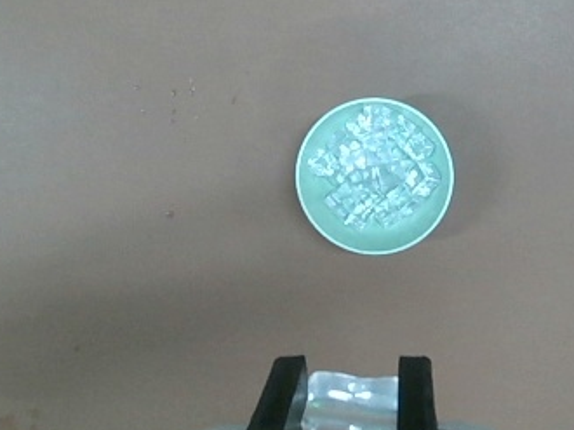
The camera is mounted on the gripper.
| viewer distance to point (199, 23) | 62.1 cm |
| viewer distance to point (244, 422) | 69.1 cm |
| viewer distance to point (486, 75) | 57.8 cm |
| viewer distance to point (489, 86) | 57.9 cm |
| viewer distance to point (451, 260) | 61.8 cm |
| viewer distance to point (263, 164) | 63.5 cm |
